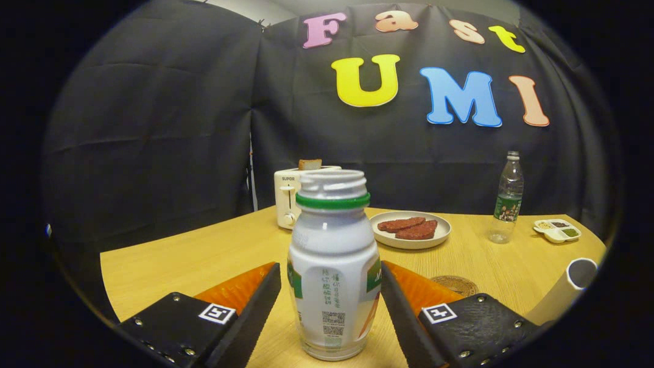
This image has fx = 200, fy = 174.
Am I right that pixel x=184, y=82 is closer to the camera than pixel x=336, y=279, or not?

No

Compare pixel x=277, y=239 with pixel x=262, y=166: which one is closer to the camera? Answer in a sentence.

Comparing pixel x=277, y=239 with pixel x=262, y=166, the nearer to the camera is pixel x=277, y=239.

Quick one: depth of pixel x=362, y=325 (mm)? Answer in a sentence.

Judging by eye, pixel x=362, y=325 is 106 millimeters from the camera.

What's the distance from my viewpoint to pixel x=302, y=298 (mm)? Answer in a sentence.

The photo places pixel x=302, y=298 at a depth of 105 millimeters.

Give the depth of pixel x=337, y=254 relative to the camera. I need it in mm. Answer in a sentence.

From the lens, pixel x=337, y=254 is about 99 millimeters away.

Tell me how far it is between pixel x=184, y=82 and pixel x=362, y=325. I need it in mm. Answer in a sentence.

From pixel x=184, y=82 to pixel x=362, y=325 it is 990 millimeters.

